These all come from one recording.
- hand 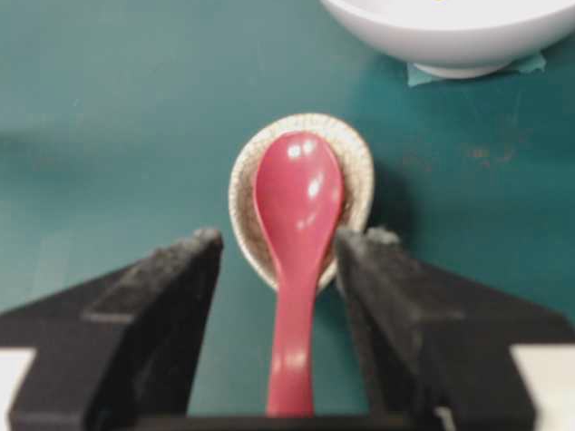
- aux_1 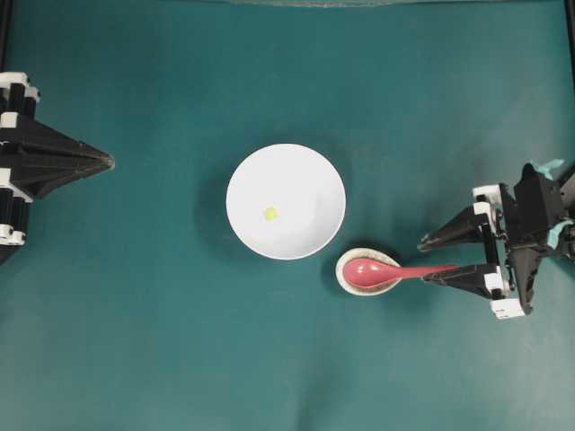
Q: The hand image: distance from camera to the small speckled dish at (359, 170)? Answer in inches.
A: 9.9 inches
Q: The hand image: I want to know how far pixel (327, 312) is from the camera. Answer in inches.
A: 9.6 inches
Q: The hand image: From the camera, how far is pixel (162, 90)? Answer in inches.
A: 13.6 inches
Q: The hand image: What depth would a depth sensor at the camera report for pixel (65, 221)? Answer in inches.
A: 12.0 inches
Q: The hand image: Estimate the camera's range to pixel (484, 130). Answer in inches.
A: 11.0 inches
